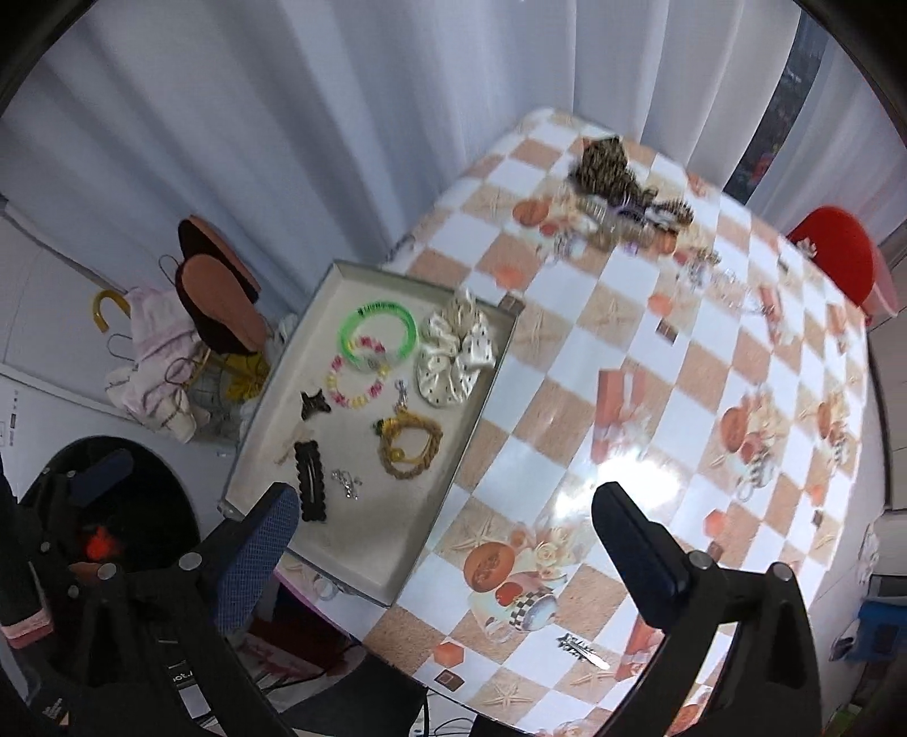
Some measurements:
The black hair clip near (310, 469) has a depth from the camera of 32 cm.
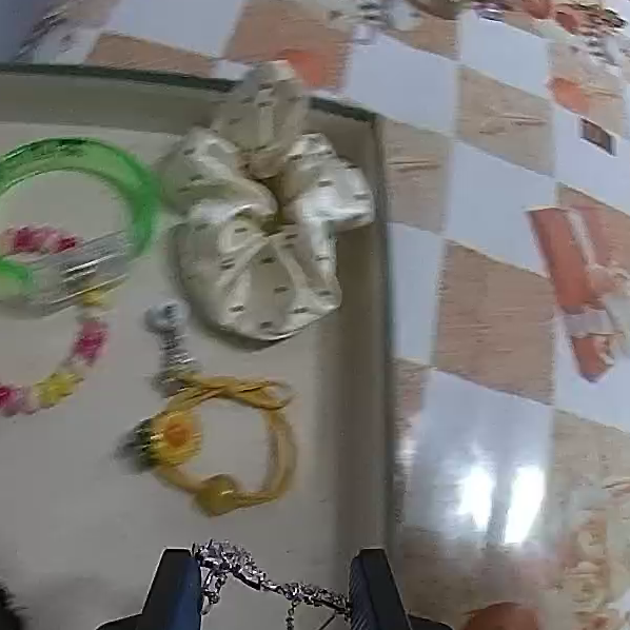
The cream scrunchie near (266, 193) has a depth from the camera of 24 cm.
